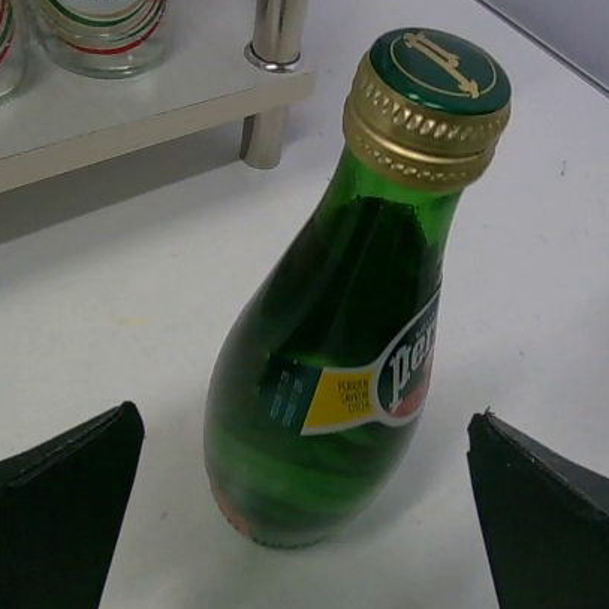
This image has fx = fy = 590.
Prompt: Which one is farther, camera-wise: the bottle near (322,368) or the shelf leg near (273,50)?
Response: The shelf leg.

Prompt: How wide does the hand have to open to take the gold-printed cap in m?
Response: 0.026 m.

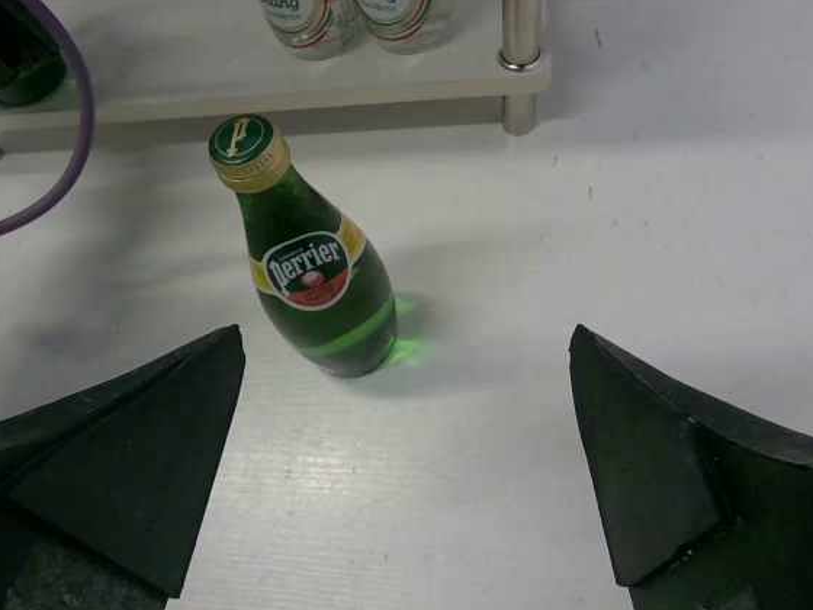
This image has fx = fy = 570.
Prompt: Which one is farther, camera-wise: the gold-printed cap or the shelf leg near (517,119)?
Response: The shelf leg.

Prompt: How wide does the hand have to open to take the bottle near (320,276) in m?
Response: 0.050 m.

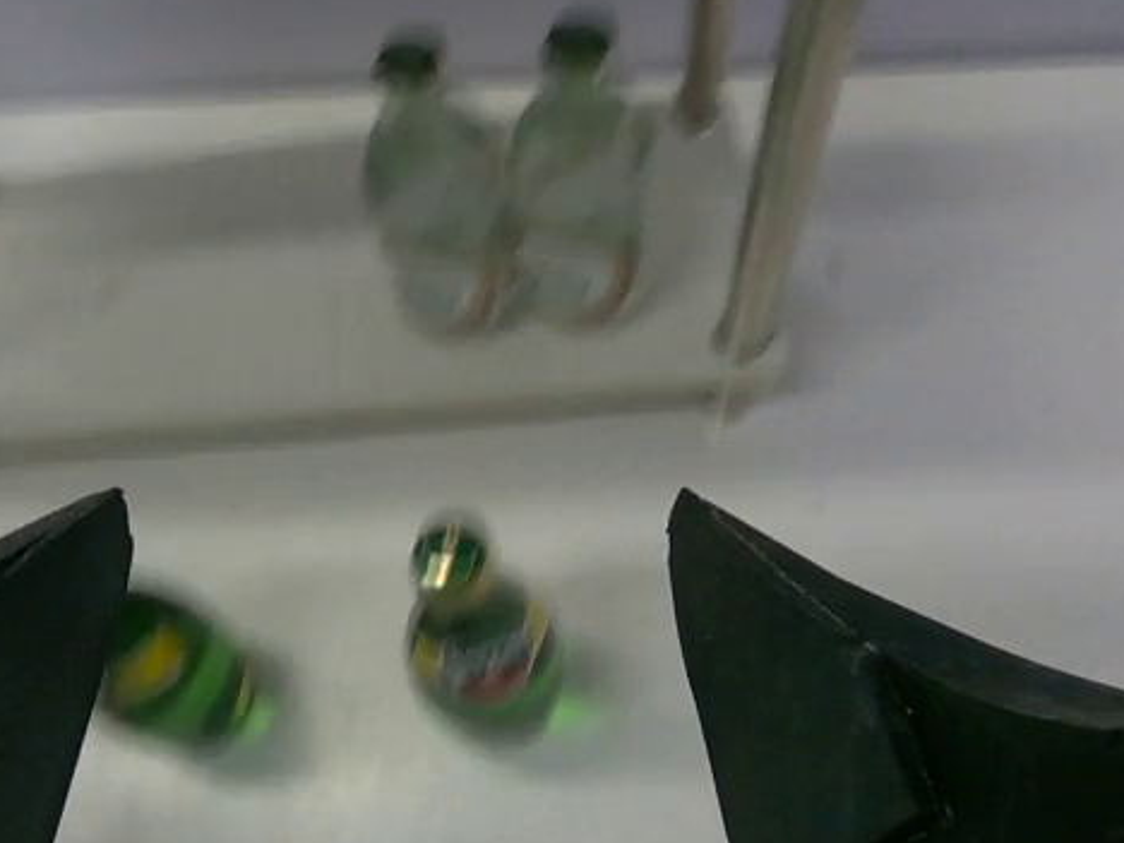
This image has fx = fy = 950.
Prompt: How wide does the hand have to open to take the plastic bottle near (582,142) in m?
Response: 0.058 m.

